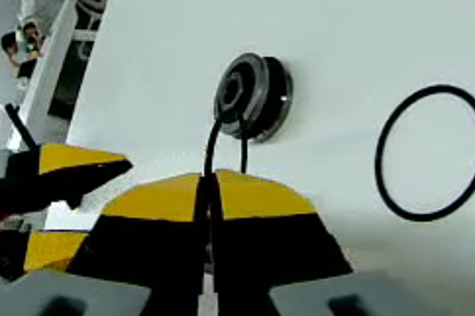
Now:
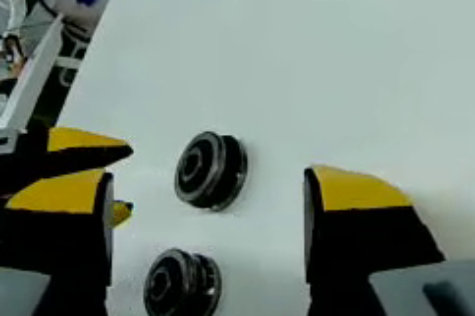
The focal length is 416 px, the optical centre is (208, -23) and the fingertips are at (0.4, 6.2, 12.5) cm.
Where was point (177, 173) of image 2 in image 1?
[216, 105]
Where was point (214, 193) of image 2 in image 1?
[260, 119]
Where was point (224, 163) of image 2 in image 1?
[268, 86]
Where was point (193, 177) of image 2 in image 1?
[235, 104]
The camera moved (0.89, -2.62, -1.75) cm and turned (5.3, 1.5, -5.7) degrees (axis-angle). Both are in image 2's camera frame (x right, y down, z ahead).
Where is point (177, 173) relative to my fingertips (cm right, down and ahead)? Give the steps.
Same point in image 1: (216, 105)
Lens distortion: too large to triangulate
Estimated depth ~ 21.3 cm
Right of the camera ~ -1.7 cm
Down from the camera ~ 10.9 cm
From the fingertips = (right, down, depth) - fingertips = (-1.7, 10.9, 21.3) - (0.4, 6.2, 12.5) = (-2.1, 4.7, 8.8) cm
Would the fingertips close on that exact spot? no
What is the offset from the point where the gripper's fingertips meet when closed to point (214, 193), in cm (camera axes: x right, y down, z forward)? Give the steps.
Same point in image 1: (260, 119)
Lens distortion: too large to triangulate
Estimated depth ~ 18.8 cm
Right of the camera ~ 0.3 cm
Down from the camera ~ 10.7 cm
From the fingertips = (right, down, depth) - fingertips = (0.3, 10.7, 18.8) - (0.4, 6.2, 12.5) = (-0.1, 4.5, 6.3) cm
Would the fingertips close on that exact spot? no
